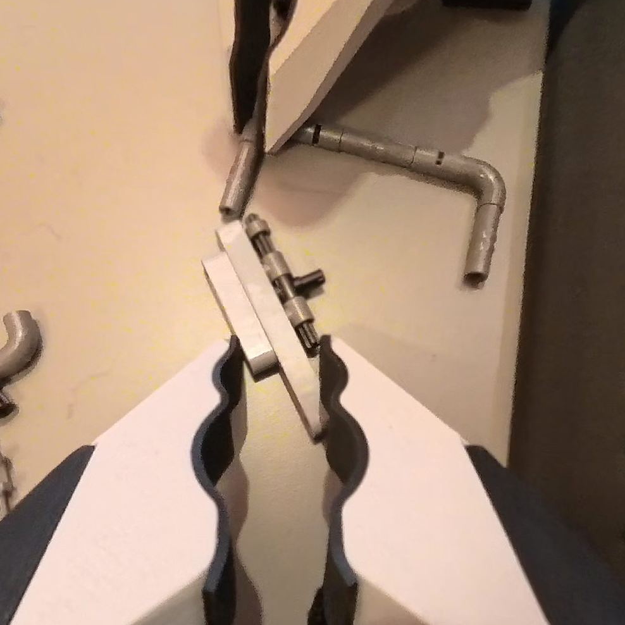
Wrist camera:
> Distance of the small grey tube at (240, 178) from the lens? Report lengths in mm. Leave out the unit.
171
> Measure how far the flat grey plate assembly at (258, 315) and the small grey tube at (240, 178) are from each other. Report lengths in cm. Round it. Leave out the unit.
5
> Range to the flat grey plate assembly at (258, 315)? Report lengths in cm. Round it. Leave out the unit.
15
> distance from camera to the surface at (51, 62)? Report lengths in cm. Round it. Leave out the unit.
19
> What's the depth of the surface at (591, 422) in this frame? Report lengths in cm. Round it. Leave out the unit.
14
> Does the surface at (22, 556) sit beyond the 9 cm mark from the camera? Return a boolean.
False
